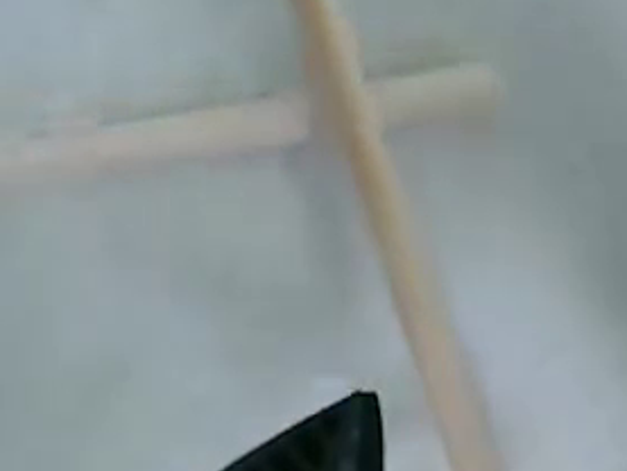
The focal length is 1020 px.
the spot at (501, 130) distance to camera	125 millimetres
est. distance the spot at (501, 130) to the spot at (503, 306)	23 millimetres
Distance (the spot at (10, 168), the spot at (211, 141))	25 millimetres
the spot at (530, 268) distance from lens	128 millimetres
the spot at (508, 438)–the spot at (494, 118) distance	43 millimetres
